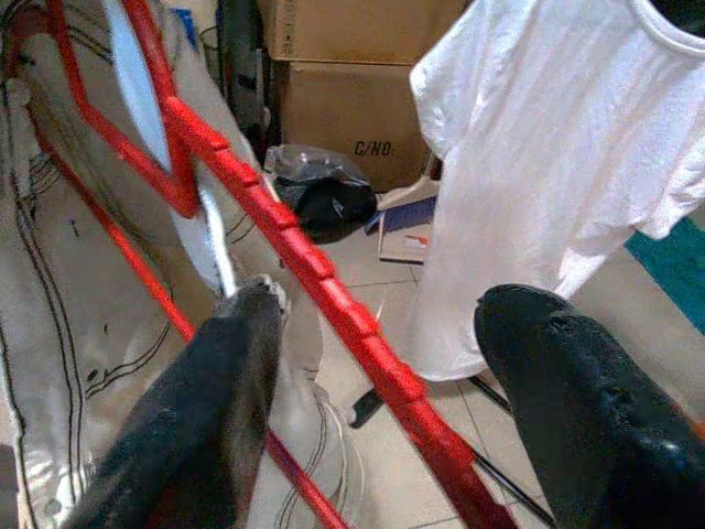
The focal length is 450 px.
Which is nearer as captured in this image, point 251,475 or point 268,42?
point 251,475

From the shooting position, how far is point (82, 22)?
5.13 inches

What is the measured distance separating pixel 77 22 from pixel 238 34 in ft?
3.51

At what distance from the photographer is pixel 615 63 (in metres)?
0.45

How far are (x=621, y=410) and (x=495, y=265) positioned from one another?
2.041ft

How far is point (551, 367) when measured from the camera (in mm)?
72

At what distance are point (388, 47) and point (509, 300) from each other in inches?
41.44

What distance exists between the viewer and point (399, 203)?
1122mm

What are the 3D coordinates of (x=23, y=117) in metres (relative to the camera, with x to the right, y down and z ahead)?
(-0.112, -0.049, 0.152)

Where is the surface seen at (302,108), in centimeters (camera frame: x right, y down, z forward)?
(-11.4, -37.1, 108.5)

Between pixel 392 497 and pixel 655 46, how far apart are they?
2.517ft

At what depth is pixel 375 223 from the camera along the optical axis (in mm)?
1138

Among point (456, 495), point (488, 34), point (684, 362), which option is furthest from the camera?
point (684, 362)

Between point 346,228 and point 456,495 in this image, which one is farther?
point 346,228

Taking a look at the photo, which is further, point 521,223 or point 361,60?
point 361,60

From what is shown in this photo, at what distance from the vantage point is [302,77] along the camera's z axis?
1026mm

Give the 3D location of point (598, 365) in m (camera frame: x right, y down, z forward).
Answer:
(0.037, 0.016, 0.065)

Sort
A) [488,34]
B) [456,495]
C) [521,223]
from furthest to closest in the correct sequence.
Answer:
[521,223]
[488,34]
[456,495]

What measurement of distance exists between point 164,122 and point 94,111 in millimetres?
55

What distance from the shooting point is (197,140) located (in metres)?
0.09

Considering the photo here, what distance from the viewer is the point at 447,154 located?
529mm

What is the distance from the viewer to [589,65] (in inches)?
18.05
